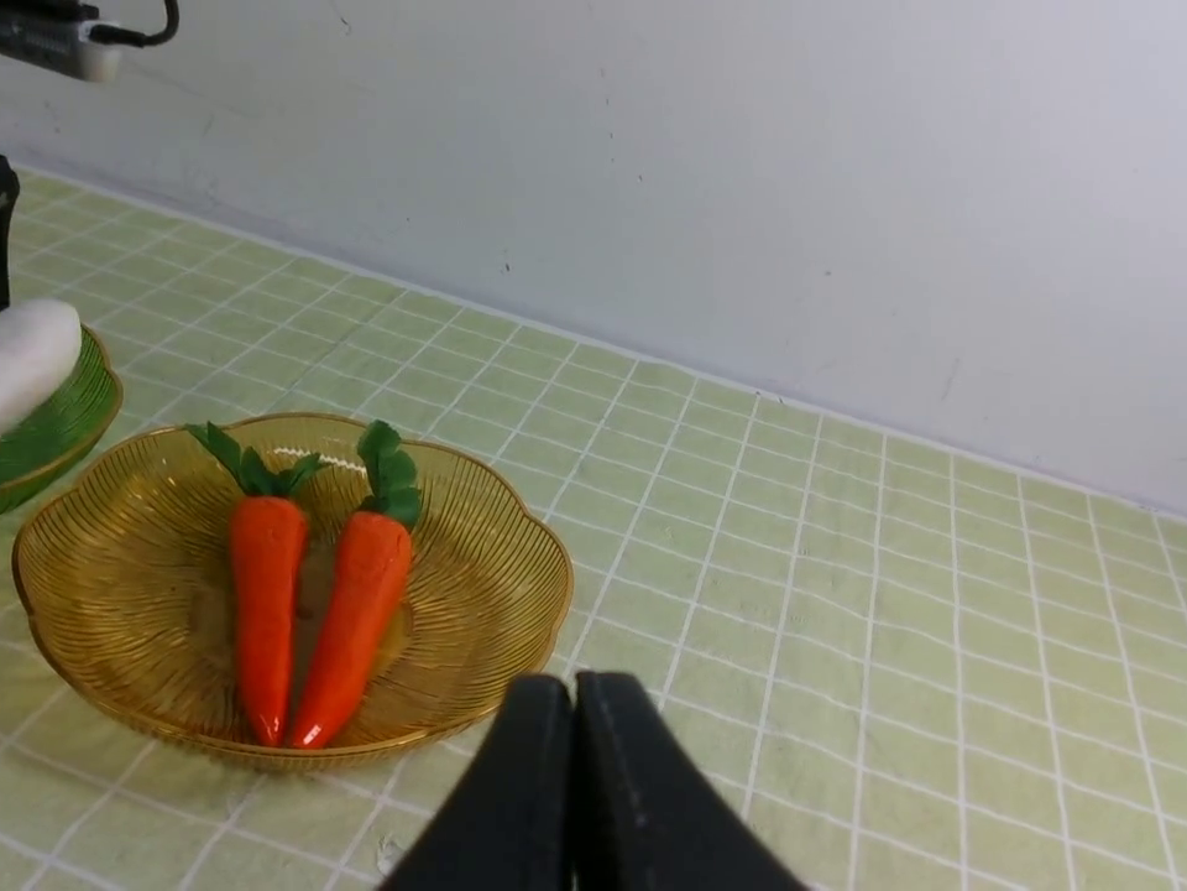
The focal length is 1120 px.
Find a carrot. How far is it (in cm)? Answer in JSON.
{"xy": [375, 540], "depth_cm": 54.8}
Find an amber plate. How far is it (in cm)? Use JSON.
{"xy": [116, 564], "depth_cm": 54.0}
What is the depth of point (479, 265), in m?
0.89
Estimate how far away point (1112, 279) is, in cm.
75.0
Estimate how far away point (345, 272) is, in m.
0.91
